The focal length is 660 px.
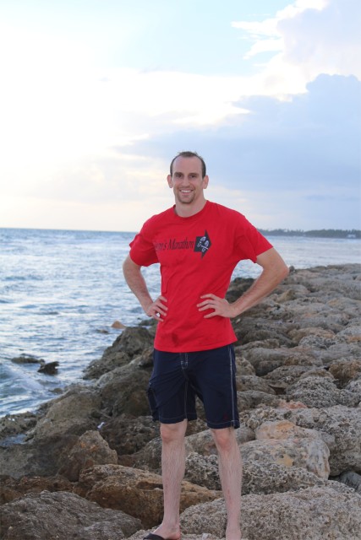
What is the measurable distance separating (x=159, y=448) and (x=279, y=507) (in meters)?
1.79

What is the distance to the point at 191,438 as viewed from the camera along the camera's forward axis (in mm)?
5348

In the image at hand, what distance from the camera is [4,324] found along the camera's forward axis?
17.5m

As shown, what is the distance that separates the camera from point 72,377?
37.8ft

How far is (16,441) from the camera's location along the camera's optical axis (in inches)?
310

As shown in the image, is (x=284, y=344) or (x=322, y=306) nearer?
(x=284, y=344)

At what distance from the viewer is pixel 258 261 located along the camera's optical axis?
12.2 feet

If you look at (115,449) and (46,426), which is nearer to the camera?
(115,449)

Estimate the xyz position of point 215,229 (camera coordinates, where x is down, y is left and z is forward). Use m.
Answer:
(-0.23, -0.19, 3.70)

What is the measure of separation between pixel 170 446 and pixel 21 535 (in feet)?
3.04

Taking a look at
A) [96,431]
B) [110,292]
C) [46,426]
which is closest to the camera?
[96,431]

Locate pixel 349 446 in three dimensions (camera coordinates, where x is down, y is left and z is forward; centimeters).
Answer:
(138, -131, 511)

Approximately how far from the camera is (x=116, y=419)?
6715 millimetres

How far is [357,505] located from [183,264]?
171 centimetres

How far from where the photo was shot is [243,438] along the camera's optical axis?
5348mm

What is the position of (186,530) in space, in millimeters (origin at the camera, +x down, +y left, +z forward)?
(1511, -34, 3812)

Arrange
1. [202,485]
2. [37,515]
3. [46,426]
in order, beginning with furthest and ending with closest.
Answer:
1. [46,426]
2. [202,485]
3. [37,515]

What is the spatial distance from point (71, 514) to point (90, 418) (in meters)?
3.90

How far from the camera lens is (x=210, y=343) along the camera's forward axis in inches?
143

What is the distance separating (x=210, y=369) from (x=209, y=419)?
277 mm

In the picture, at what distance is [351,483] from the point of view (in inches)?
197

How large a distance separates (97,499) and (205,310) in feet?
5.19

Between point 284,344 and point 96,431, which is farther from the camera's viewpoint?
point 284,344
